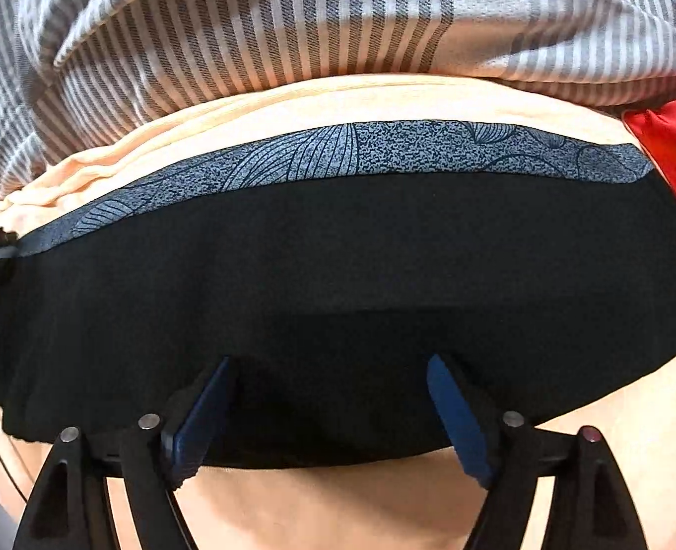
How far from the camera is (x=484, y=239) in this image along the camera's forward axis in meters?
0.143

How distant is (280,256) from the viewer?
0.151 metres

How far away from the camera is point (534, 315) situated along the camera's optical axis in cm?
12.7

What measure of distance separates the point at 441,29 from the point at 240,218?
0.622 ft

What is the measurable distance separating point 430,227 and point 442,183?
0.102ft

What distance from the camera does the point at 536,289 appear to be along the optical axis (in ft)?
0.428

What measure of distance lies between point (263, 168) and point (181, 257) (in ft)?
0.233

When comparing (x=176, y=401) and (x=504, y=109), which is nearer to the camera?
(x=176, y=401)

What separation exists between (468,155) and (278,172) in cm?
11.4

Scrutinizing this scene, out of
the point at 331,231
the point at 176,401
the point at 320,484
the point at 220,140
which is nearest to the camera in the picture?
the point at 176,401

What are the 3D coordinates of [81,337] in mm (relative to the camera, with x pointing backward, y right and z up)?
(-149, -173, -42)

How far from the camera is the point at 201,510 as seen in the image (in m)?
0.114

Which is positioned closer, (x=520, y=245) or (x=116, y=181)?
(x=520, y=245)

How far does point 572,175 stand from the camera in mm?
152

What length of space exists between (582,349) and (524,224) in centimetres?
7.5

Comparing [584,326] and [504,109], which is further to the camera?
[504,109]

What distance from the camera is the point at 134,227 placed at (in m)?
0.173

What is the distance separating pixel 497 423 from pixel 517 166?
15.5cm

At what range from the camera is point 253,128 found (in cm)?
20.3

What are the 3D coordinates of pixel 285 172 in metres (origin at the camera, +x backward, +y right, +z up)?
(-0.170, -0.031, 0.060)

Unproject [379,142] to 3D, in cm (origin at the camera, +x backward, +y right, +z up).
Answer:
(-16.5, 2.4, 7.7)

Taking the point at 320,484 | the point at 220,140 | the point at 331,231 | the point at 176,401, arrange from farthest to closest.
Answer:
the point at 220,140, the point at 331,231, the point at 320,484, the point at 176,401

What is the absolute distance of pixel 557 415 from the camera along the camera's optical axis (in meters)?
0.107
